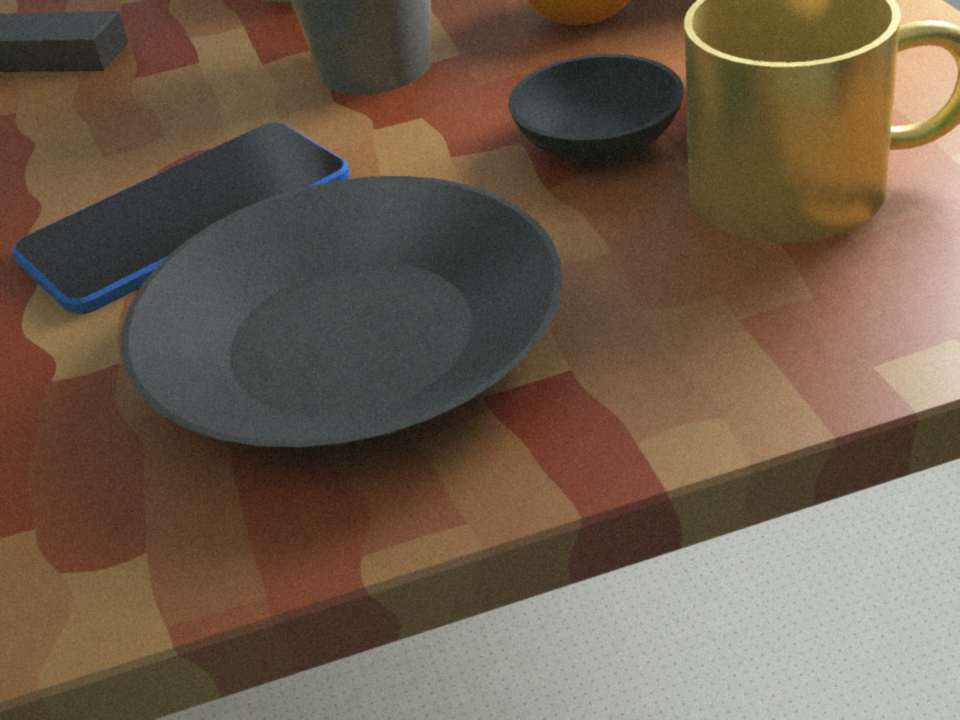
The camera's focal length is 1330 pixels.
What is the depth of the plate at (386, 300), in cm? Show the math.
Physical size ≈ 17.1 cm
Edges: (122, 357), (560, 264)
Size in the image = √((560 - 122)² + (357 - 264)²) = 448 px
Distance from the camera = focal length × physical size / size in the image = 1330 × 17.1 / 448 = 50.8 cm
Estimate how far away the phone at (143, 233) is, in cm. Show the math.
Physical size ≈ 14.8 cm
Edges: (38, 283), (324, 149)
Size in the image = √((324 - 38)² + (283 - 149)²) = 316 px
Distance from the camera = focal length × physical size / size in the image = 1330 × 14.8 / 316 = 62.3 cm
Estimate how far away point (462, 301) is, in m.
0.54
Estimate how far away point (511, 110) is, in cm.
61.5
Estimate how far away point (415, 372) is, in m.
0.51
